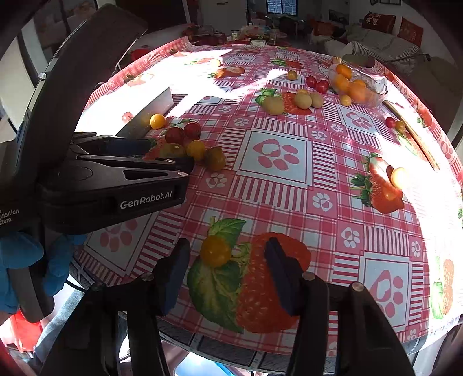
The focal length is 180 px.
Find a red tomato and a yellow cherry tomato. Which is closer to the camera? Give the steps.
Red tomato: pixel (311, 81), depth ~ 24.6 cm
Yellow cherry tomato: pixel (216, 251), depth ~ 11.0 cm
Depths: 11.0 < 24.6
Closer: yellow cherry tomato
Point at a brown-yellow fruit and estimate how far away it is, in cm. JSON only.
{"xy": [272, 105], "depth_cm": 19.1}
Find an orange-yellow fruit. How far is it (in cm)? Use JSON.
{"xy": [158, 120], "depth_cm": 20.4}
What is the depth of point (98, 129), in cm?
24.7
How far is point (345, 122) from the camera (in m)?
0.195
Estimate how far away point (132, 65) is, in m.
0.340
